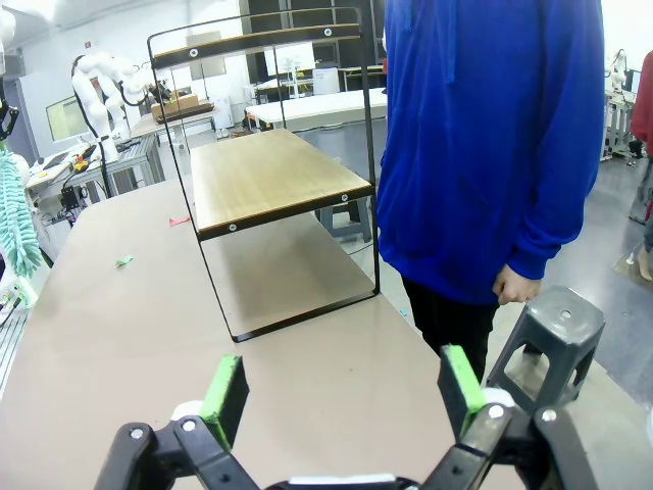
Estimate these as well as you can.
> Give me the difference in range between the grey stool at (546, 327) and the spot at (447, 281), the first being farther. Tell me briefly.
Looks like 28.6 cm.
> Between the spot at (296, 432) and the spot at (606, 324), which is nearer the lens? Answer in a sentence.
The spot at (296, 432) is nearer the lens.
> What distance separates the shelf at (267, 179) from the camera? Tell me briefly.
Approximately 46.5 cm.
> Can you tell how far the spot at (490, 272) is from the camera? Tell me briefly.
Roughly 57.4 cm.
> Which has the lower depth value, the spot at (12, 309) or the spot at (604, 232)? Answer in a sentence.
It looks like the spot at (12, 309) is nearer.
